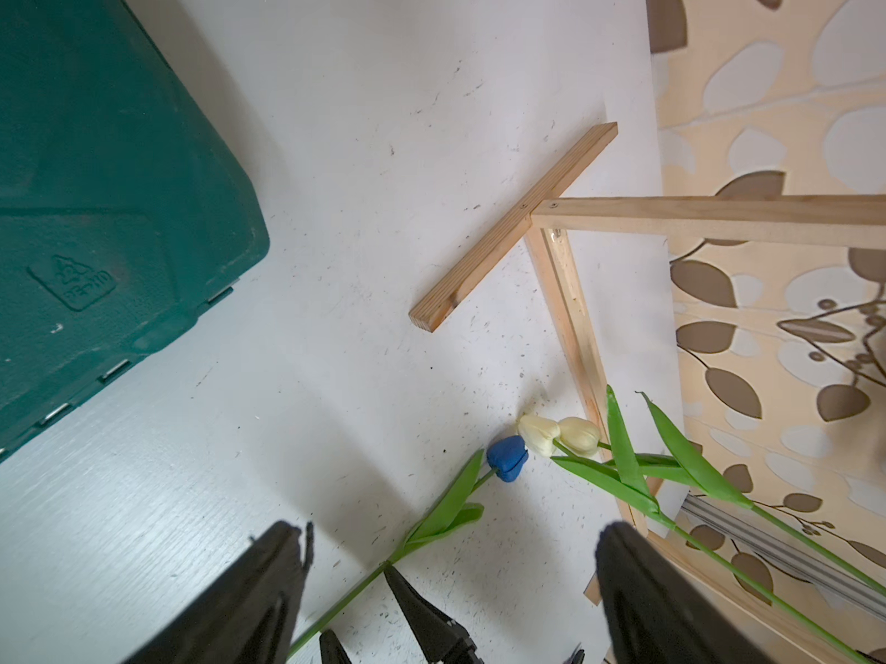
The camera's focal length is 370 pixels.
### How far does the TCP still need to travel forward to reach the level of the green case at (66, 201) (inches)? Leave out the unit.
2.6

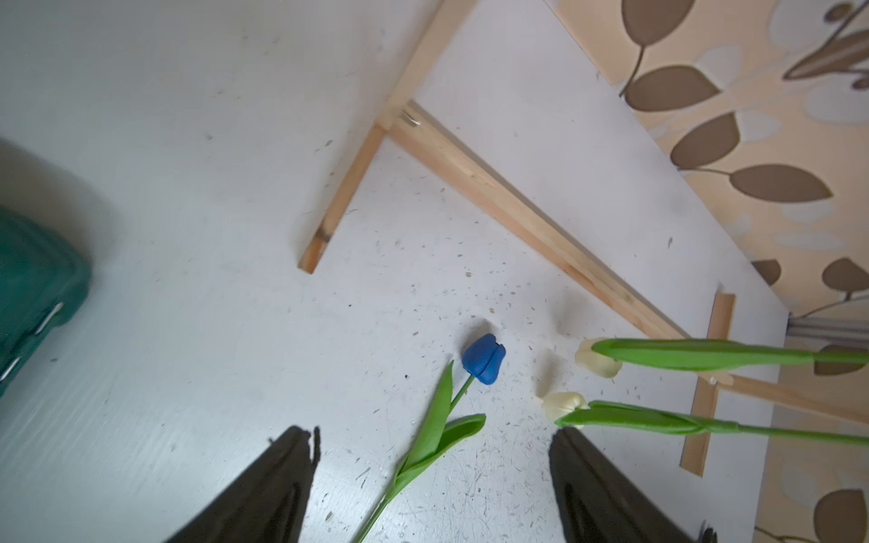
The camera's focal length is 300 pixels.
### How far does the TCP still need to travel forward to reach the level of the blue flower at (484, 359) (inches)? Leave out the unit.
6.0

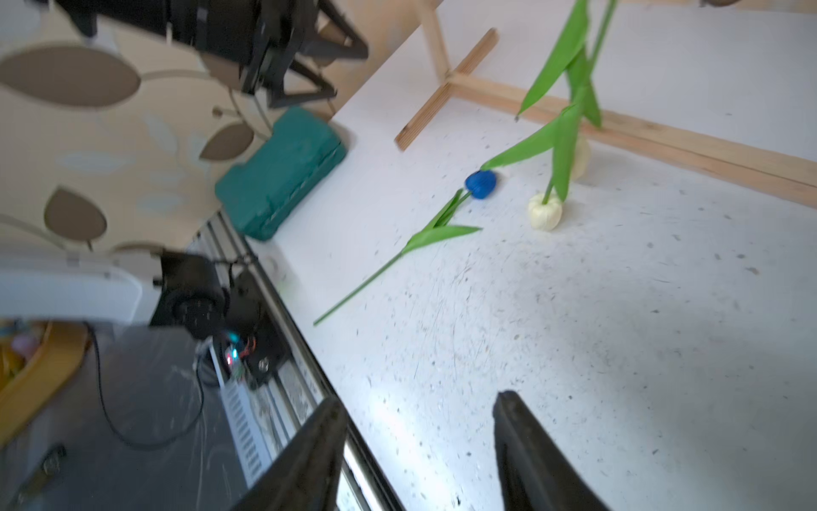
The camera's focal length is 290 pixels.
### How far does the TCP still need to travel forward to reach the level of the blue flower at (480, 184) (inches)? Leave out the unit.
12.4

